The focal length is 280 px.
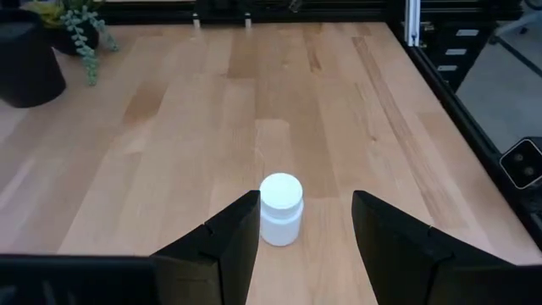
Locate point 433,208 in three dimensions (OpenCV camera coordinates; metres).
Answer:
(0.170, 0.057, 0.290)

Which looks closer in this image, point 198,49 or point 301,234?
point 301,234

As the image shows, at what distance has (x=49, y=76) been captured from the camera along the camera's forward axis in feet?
1.270

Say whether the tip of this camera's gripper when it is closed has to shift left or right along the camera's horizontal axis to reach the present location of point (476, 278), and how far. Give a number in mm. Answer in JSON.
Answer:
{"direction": "right", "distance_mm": 25}

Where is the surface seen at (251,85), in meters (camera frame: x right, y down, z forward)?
(-0.034, -0.109, 0.430)

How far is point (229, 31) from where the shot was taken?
54.7cm

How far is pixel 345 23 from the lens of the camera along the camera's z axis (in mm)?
576

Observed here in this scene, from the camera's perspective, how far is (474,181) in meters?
0.314

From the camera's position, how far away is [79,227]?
0.899 ft

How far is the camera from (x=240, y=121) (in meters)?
0.377

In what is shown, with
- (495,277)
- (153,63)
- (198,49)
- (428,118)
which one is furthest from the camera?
(198,49)

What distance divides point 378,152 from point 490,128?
1615mm

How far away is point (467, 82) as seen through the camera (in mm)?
1819

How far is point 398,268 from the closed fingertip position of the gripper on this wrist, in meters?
0.046

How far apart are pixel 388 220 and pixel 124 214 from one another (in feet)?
0.926

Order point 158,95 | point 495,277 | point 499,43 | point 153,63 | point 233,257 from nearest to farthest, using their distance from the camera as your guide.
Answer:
point 495,277
point 233,257
point 158,95
point 153,63
point 499,43

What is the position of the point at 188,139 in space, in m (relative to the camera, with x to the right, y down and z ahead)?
(-0.110, -0.021, 0.355)

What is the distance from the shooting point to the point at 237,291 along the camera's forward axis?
77mm

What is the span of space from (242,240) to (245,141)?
0.278 metres

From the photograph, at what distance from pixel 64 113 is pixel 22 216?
0.166 metres

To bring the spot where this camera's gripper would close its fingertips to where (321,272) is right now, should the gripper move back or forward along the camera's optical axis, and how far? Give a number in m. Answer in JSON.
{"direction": "forward", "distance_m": 0.137}

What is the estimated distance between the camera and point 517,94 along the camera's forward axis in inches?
68.74

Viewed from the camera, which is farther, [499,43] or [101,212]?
[499,43]

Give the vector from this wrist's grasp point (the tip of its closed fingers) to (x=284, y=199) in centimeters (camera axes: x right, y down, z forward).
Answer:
(-0.1, 1.6, 10.7)

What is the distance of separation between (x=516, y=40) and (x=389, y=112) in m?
2.725

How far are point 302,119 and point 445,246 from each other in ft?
1.072

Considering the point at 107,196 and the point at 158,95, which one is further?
the point at 158,95
